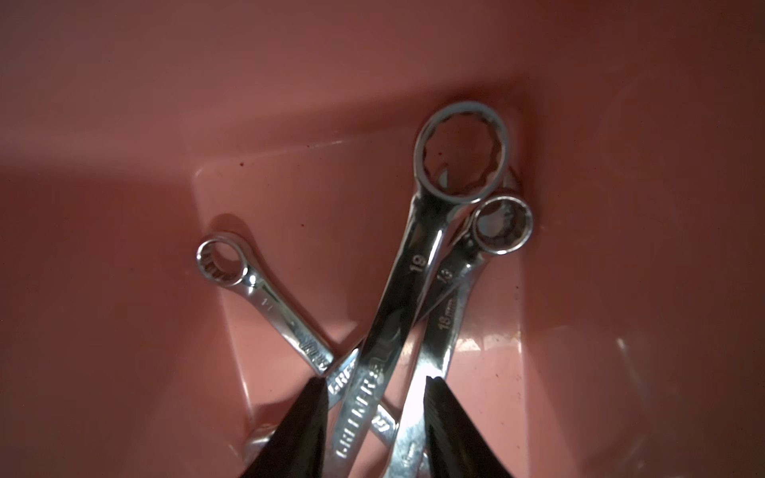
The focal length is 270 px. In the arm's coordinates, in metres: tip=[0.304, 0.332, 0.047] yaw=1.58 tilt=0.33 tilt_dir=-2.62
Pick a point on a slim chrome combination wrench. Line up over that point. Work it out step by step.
Slim chrome combination wrench: pixel (434, 208)
Where the gripper would land: (383, 367)
Offset right in the picture ≈ 0.018 m
Offset up in the picture ≈ 0.060 m
Picture right, in the arm's axes = (cos(yaw), sin(yaw)) = (cos(1.58), sin(1.58)) = (-0.009, 1.000)
Picture up, in the arm's axes = (-sin(yaw), cos(yaw)) = (-1.000, -0.009)
Move = offset right × picture right + offset up × picture up = 0.018 × (-0.009, 1.000) + 0.060 × (-1.000, -0.009) = (-0.060, 0.017) m
Goal = tip + move = (0.304, 0.332) + (-0.060, 0.017) = (0.244, 0.349) m
Length of the move = √((-0.060)² + 0.017²) = 0.062 m
Lined up to begin with (within 0.02 m)? 0.062 ≥ 0.02, so no
